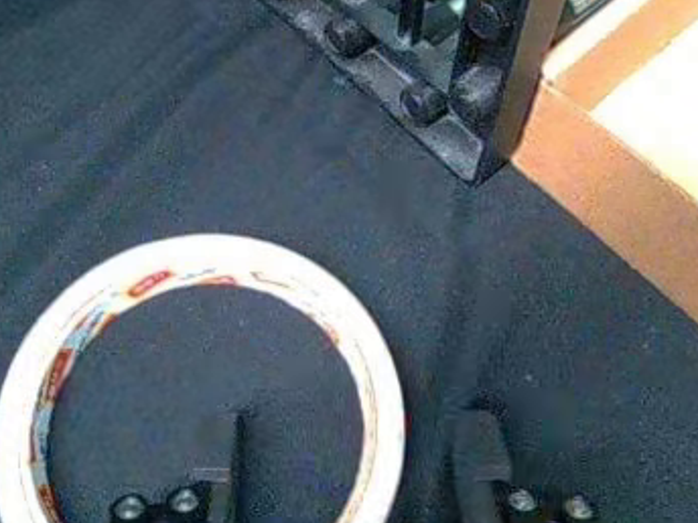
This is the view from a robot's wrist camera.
A straight line from the white tape at (199, 256) to the spot at pixel (88, 446) would be 5.2 centimetres long.
From the viewpoint of this photo, the white tape at (199, 256) is 20.0 centimetres away.
From the camera's viewpoint, the farther of the spot at pixel (246, 102) and the spot at pixel (88, 446) is the spot at pixel (246, 102).
Measured from the camera, the spot at pixel (360, 244) is 21.0 centimetres away.
The distance from the camera to the spot at pixel (161, 57) is 23.9 centimetres.
Of the spot at pixel (203, 92) and the spot at pixel (128, 325), the more remote from the camera is the spot at pixel (203, 92).
The straight-line distance between the spot at pixel (203, 92) and the spot at pixel (520, 142) is 9.3 centimetres.
